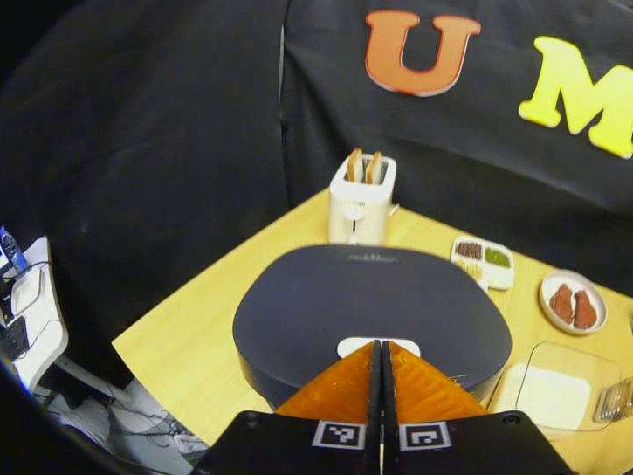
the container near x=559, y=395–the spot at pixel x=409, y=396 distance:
39 centimeters
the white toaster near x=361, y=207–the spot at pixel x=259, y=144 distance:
57 centimeters
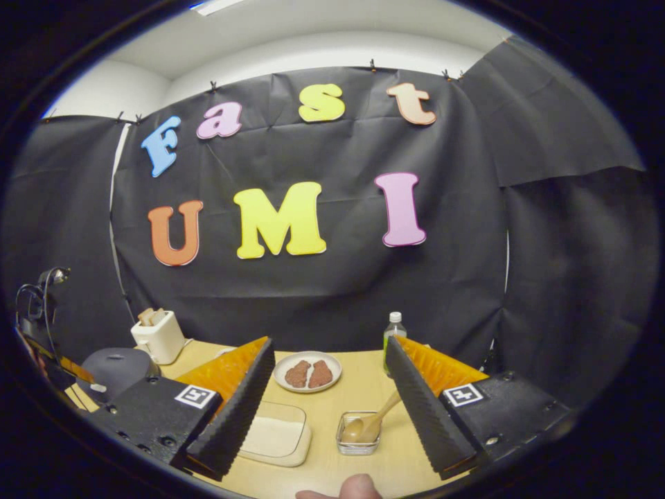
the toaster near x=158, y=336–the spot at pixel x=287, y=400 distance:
49 centimeters
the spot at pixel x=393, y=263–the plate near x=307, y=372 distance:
53 centimeters
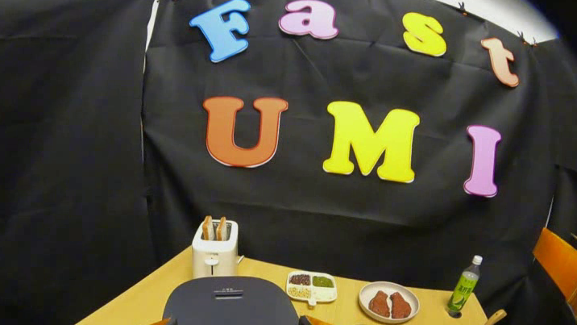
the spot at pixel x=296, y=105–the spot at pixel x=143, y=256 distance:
98 centimeters
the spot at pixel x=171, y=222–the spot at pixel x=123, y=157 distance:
37 centimeters
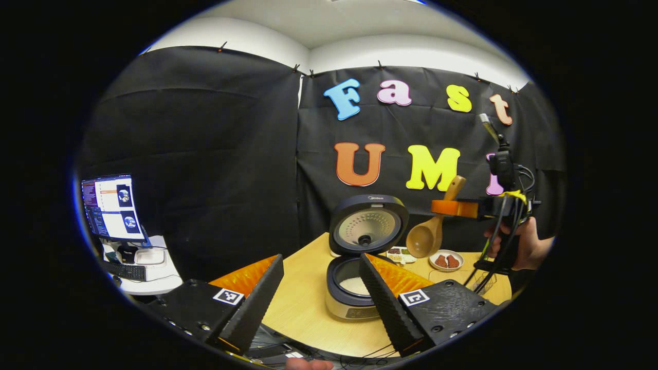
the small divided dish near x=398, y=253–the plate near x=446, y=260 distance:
25 centimeters
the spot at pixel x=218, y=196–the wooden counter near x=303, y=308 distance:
71 centimeters
